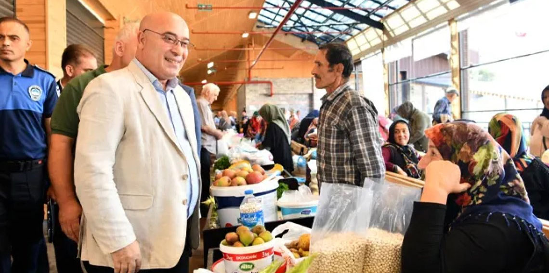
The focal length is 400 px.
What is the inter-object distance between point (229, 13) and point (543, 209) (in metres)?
11.3

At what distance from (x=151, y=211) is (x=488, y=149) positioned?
48.8 inches

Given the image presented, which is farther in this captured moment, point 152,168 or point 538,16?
point 538,16

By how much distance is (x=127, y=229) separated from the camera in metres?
1.38

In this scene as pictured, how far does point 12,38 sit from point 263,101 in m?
17.6

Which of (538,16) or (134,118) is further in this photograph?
(538,16)

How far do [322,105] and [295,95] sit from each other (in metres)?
17.6

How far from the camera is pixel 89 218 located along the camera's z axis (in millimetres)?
1359

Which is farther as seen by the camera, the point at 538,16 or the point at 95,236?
the point at 538,16

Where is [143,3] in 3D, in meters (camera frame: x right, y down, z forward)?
(-2.45, -2.50, 7.48)

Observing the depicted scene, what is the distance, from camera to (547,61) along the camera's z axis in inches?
265

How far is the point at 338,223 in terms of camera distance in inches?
54.4

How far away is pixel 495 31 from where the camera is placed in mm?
8172

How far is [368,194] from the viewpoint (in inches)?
55.0

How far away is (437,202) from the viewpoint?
135 centimetres

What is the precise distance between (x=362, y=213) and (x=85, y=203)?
0.95 meters

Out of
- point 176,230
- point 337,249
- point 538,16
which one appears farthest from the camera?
point 538,16

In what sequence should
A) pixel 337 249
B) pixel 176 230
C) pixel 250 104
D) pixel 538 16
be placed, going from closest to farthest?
pixel 337 249 < pixel 176 230 < pixel 538 16 < pixel 250 104

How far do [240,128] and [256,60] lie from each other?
4.38 meters

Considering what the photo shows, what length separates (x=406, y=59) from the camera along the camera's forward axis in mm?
14141

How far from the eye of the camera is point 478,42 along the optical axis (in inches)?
337

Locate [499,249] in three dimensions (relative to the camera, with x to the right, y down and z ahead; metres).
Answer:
(0.75, 0.37, 1.32)

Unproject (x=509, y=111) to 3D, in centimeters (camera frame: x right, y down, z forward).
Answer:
(428, -46, 727)
